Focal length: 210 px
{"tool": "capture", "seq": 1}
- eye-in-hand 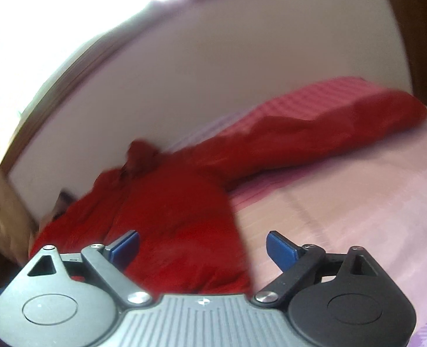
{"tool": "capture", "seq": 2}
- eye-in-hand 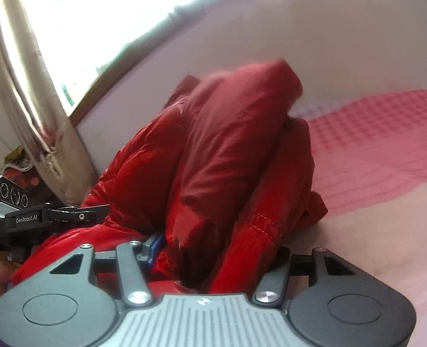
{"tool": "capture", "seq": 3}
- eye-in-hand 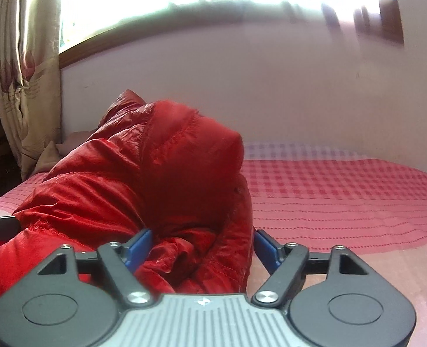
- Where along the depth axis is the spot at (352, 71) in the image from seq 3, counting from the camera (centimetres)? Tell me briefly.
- The camera is 45.3 cm from the spot at (352, 71) in the image from seq 3.
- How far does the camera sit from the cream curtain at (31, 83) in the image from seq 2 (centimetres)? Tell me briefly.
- Roughly 72.6 cm.
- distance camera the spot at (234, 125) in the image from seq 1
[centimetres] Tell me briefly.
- Its depth is about 55.2 cm.
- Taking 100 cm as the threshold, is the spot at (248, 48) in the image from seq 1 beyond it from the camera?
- nope
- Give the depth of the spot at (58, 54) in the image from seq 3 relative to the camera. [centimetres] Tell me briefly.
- About 60.7 cm from the camera.
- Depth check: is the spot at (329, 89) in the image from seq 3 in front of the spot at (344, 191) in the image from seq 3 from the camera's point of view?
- nope
